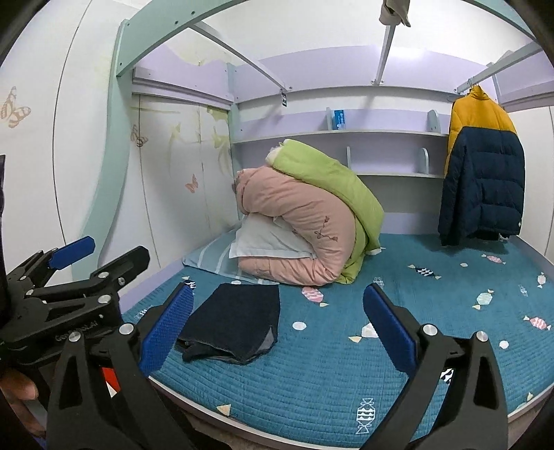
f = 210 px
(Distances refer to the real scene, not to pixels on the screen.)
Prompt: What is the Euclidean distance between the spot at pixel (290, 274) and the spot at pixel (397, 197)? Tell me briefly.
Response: roughly 86.7cm

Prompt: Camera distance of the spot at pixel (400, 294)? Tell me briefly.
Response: About 67.0cm from the camera.

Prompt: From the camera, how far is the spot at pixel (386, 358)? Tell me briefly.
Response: Estimated at 42.8cm.

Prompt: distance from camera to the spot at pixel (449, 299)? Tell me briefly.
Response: 55.7cm from the camera.

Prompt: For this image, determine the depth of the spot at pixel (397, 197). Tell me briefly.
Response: Depth: 117.0cm.

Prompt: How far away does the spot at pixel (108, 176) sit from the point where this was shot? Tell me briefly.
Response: Estimated at 57.3cm.

